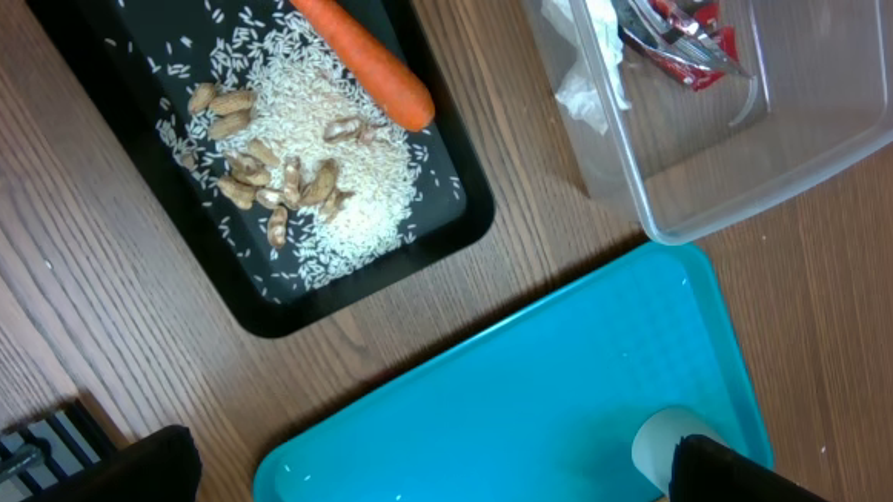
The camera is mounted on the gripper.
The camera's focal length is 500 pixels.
**gripper to the teal tray at <471, 461> move?? left right up down fwd back
Measure in m.**
0.029 metres to the right, then 0.258 metres down, then 0.245 metres forward.

**Does the TCP fall short of the carrot after 0.6 metres along its heading?**
No.

**Please state the horizontal and vertical adjustment that aligns the gripper's axis with the carrot. Measure in m.**
0.032 metres to the left, then 0.048 metres up.

**What advance is still needed to bring the fingertips level with the black tray at <272, 304>, in m?**
Around 0.243 metres.

